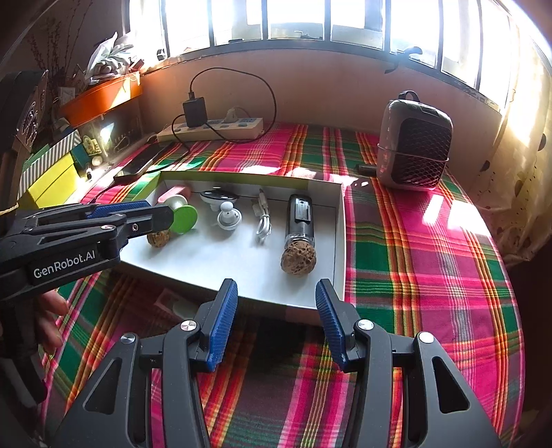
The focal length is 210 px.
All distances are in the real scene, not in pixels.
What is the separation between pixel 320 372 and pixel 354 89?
51.7cm

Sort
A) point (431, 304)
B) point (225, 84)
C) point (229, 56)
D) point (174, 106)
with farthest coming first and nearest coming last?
point (174, 106) → point (225, 84) → point (229, 56) → point (431, 304)

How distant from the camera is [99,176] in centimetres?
36.8

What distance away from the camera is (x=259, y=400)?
114 millimetres

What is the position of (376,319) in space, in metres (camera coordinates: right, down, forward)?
(0.086, 0.074, 0.153)

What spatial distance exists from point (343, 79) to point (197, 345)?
0.522m

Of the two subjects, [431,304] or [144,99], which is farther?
[144,99]

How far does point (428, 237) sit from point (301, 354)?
20.3cm

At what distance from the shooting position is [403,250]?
201 millimetres

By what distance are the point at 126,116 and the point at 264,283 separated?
60.1cm

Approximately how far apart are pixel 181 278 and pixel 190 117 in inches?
15.39

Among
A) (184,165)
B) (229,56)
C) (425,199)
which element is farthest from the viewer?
(229,56)

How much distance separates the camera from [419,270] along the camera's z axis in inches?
7.18

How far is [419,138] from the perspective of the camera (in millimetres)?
209

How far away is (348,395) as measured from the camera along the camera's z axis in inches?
4.41

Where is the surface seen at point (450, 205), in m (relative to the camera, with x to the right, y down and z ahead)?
(0.288, -0.042, 0.256)

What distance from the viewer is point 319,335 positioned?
0.147 meters

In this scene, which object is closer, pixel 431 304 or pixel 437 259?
pixel 431 304

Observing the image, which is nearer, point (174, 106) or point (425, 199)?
point (425, 199)

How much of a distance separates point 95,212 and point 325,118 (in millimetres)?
494

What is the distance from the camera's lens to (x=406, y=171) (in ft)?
0.799

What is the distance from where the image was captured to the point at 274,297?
171mm

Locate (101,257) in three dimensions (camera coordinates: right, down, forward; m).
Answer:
(-0.079, 0.012, 0.073)
